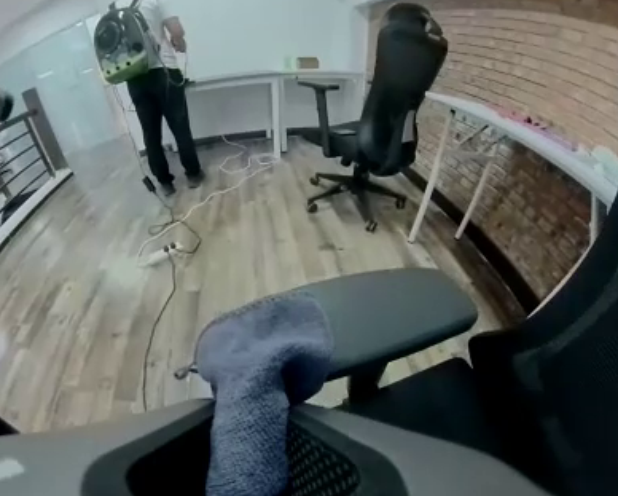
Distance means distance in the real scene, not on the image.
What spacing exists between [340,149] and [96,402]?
61.97 inches

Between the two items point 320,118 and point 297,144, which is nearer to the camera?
point 320,118

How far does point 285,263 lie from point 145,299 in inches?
27.49

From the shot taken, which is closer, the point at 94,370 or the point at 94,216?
the point at 94,370

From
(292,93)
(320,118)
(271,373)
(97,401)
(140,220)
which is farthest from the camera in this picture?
(292,93)

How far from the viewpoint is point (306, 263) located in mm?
1177

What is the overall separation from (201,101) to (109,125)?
1.467 m

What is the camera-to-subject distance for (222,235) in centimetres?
131.4

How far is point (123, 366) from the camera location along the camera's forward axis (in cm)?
67.2

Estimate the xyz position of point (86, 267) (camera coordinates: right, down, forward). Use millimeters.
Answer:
(-1303, 69, 1052)

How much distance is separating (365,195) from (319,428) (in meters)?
1.494

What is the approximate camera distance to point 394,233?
1.410 metres

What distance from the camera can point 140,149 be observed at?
2.561m

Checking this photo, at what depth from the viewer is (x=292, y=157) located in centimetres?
225.5

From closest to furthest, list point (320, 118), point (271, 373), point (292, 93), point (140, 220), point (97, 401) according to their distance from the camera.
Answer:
point (271, 373), point (97, 401), point (320, 118), point (140, 220), point (292, 93)

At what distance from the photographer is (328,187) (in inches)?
70.58

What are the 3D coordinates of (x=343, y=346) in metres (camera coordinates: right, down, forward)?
(0.028, 0.074, 0.176)

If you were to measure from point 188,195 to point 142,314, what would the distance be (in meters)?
1.087

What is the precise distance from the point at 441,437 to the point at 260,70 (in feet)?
8.975

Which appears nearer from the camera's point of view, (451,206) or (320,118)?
(320,118)

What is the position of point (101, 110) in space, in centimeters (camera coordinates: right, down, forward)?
(-252.9, -193.1, 224.9)

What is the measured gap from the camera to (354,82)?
2.344 m

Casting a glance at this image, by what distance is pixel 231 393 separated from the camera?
0.253 feet
